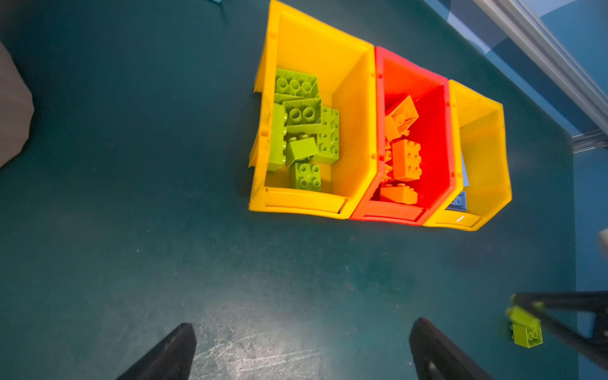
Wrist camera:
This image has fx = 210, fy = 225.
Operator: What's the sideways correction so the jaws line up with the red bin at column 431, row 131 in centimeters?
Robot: Right: 17.7 centimeters.
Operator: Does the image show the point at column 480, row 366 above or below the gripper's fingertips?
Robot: Below.
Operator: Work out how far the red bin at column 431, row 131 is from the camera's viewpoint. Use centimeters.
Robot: Approx. 28.2 centimeters.
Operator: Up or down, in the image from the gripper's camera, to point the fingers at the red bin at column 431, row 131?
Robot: Up.
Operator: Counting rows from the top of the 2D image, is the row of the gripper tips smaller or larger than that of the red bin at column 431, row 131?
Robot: Larger.
